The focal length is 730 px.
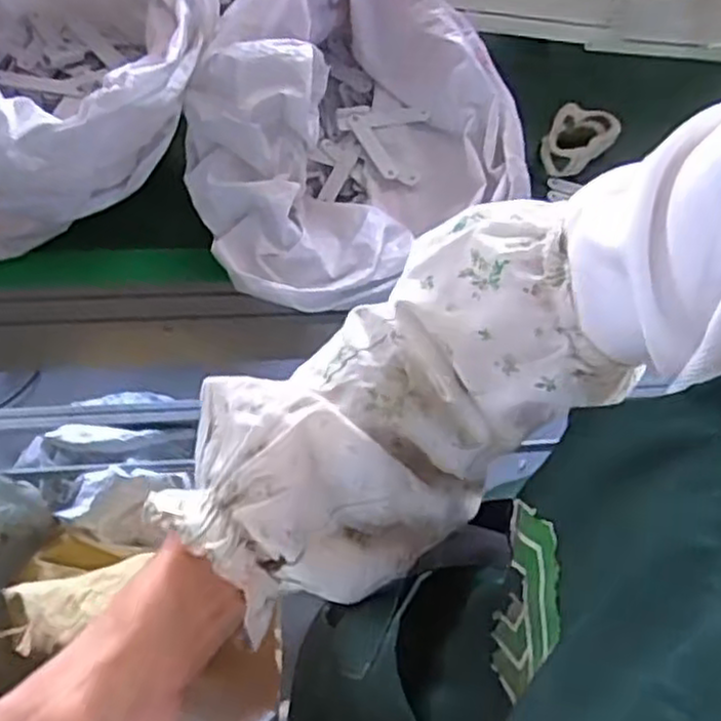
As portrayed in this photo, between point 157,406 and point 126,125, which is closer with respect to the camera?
point 126,125

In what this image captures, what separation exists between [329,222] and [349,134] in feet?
0.40

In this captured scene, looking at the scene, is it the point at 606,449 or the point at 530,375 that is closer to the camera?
the point at 606,449

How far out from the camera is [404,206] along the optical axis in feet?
2.36

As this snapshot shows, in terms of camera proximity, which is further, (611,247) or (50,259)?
(50,259)

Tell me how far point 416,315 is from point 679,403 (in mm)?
111

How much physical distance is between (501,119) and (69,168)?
394 millimetres

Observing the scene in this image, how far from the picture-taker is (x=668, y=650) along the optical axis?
0.677 feet

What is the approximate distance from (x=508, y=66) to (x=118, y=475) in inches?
34.85

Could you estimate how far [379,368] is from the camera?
0.34 metres

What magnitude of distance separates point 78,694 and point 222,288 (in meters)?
0.46

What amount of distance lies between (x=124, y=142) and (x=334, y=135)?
243 millimetres

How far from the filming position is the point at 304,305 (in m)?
0.61

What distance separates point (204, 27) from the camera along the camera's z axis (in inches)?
25.83

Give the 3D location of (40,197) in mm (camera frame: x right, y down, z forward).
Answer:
(-267, -136, 584)

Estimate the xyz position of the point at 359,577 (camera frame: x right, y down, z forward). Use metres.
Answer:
(-0.001, 0.098, 0.343)

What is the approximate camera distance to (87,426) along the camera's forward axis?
1.31 meters

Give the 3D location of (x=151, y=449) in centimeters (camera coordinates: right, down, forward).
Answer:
(-38.6, 16.3, 134.0)

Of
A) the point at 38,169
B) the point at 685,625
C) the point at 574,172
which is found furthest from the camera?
the point at 574,172

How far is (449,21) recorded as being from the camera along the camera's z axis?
727mm

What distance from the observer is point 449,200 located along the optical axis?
28.03 inches

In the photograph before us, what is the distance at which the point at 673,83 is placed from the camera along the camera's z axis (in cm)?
99.5

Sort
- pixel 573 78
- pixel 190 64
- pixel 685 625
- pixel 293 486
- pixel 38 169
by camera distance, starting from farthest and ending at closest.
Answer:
pixel 573 78
pixel 190 64
pixel 38 169
pixel 293 486
pixel 685 625
